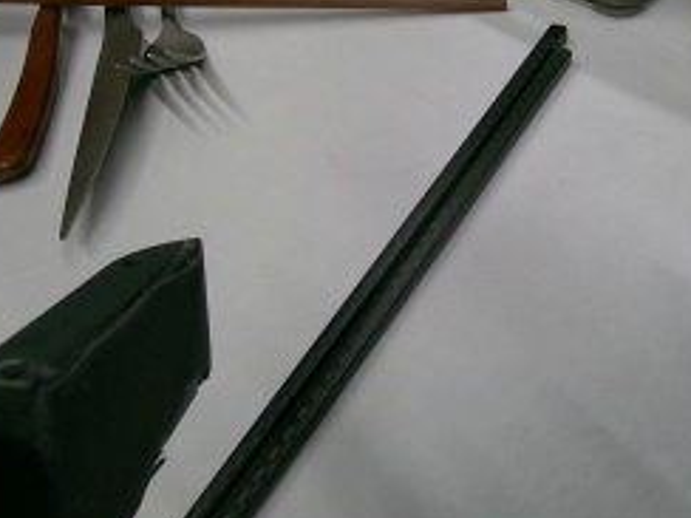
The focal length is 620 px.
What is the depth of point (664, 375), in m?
0.131
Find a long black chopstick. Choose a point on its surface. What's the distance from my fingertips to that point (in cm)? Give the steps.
Where the fingertips would meet: pixel (470, 253), depth ≈ 11.2 cm
Long black chopstick: pixel (256, 465), depth ≈ 12.7 cm
Ahead = object depth - fingertip depth = 12.7 - 11.2 = 1.5 cm
Right of the fingertips ≈ -4.3 cm
Down from the fingertips ≈ 4.5 cm
Straight-line distance = √(ahead² + right² + down²) = √(1.5² + (-4.3)² + 4.5²) = 6.4 cm
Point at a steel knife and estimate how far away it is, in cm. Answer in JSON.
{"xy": [111, 91], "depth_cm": 20.8}
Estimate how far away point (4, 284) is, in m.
0.169
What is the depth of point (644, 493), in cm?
11.7
